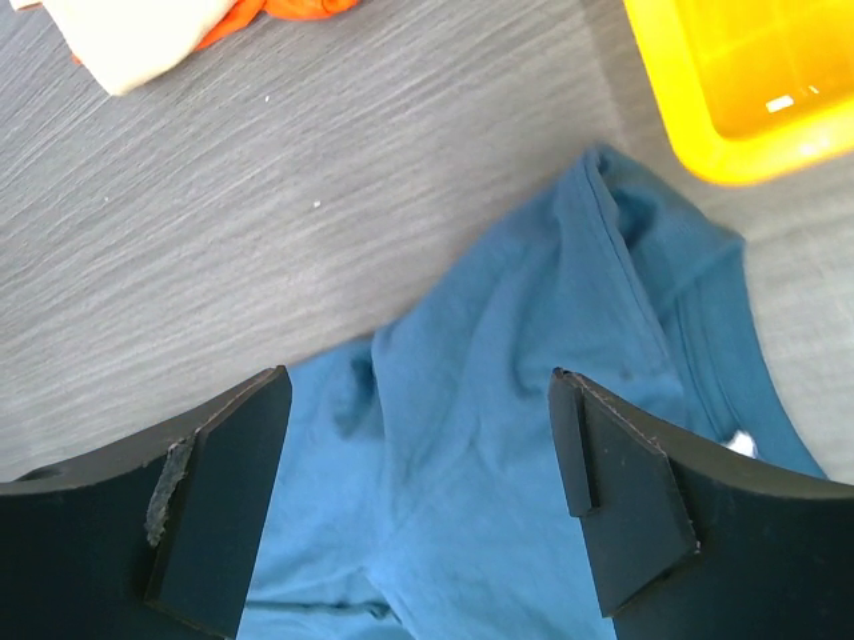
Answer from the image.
Question: If the gripper stays where it is, which is farther from its fingertips, the white garment at (128, 40) or the blue cloth at (419, 523)?
[a] the white garment [b] the blue cloth
Answer: [a]

Question: Looking at the yellow bin at (751, 76), would the blue cloth at (419, 523) have to come closer to the camera or go farther from it to end up there?
[a] closer [b] farther
Answer: [a]

Question: To get to the yellow bin at (751, 76), what vertical direction in the photo does the blue cloth at (419, 523) need to move in?
[a] up [b] down
Answer: [a]

